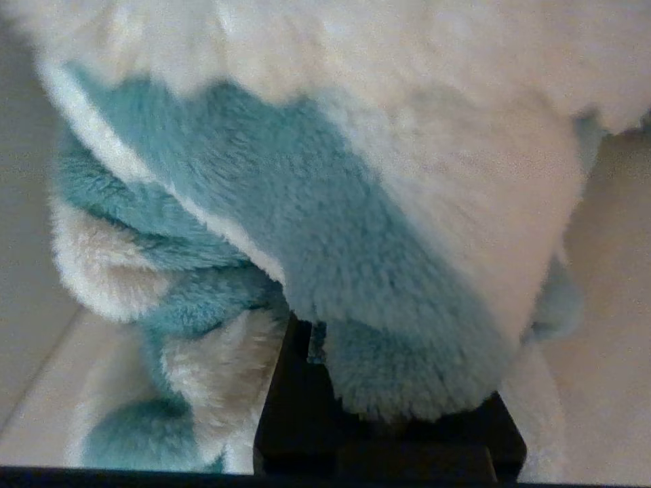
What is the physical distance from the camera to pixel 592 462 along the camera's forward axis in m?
0.13

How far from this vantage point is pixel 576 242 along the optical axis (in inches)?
5.48

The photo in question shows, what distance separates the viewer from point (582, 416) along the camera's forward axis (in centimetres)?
13.4

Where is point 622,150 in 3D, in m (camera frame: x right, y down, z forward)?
(0.094, -0.030, 0.139)

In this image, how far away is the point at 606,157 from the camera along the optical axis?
140 millimetres

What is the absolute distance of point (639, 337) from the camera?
0.437 feet

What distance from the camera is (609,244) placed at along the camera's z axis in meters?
0.14

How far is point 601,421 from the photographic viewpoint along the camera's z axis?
0.13 m

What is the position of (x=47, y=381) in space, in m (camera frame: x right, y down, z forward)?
(-0.110, 0.055, 0.171)

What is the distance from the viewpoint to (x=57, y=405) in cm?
17.0

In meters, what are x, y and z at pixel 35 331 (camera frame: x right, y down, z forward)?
(-0.108, 0.033, 0.161)

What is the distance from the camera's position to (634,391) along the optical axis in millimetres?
132
